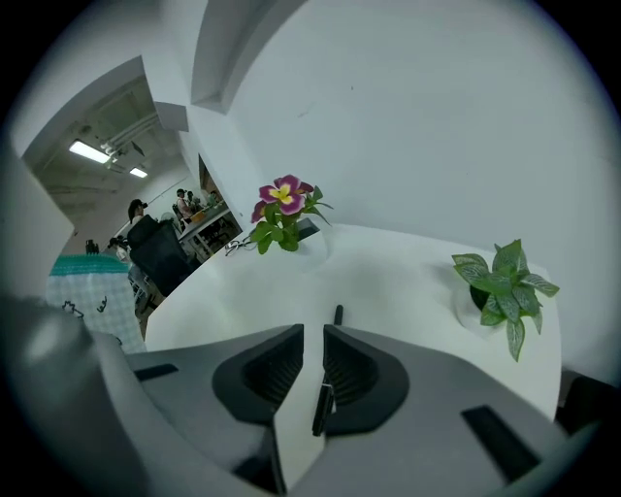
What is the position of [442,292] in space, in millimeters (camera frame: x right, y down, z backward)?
(172, 55, -151)

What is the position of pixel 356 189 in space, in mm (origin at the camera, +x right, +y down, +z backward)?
(122, -168, -376)

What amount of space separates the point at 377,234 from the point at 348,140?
23.7cm

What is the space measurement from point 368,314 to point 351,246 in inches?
5.57

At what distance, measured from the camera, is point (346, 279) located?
0.23 meters

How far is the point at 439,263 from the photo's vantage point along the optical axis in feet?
0.60

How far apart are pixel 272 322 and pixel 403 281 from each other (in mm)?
203

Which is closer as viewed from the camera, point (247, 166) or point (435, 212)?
point (435, 212)

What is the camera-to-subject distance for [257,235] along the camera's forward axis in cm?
19.2

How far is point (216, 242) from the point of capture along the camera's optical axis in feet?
10.79

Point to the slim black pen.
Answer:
(323, 407)

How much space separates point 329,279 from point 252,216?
6.23 inches

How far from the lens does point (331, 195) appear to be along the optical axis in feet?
1.51

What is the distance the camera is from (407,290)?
0.575 ft

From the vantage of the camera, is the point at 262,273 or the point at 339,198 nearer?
the point at 262,273

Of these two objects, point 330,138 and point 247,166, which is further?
point 247,166

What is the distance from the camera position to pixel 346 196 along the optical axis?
41.8 centimetres

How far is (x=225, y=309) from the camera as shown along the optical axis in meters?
0.26
